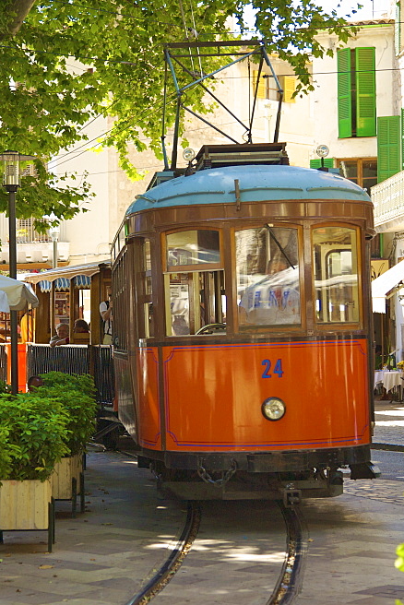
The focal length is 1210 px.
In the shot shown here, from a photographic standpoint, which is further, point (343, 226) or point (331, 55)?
point (331, 55)

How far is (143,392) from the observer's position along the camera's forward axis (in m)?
11.9

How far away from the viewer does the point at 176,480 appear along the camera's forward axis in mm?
11431

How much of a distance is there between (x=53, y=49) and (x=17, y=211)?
2690 mm

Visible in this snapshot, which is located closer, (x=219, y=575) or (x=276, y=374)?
(x=219, y=575)

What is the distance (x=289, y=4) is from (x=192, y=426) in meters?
8.77

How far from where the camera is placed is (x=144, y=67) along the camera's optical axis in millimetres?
22012

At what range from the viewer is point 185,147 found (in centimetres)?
1827

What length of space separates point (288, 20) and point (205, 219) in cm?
765

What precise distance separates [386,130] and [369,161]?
13.3ft

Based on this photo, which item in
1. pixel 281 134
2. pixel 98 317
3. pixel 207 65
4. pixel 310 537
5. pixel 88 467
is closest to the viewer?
pixel 310 537

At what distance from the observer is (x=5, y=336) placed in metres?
28.9

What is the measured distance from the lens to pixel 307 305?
11.0 m

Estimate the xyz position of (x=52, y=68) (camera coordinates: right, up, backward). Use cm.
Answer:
(-245, 382, -1972)

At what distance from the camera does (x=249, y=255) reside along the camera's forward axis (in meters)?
11.0

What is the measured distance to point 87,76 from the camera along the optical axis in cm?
2159

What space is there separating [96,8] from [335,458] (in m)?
11.3

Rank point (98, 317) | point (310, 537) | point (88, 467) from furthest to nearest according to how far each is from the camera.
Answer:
1. point (98, 317)
2. point (88, 467)
3. point (310, 537)

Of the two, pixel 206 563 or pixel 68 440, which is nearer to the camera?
pixel 206 563

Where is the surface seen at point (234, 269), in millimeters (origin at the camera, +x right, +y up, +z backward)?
(297, 297, -10992)

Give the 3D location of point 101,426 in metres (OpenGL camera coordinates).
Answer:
(-1.74, -2.16, -20.99)

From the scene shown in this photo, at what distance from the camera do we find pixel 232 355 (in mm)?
10915

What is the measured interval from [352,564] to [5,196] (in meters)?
9.90
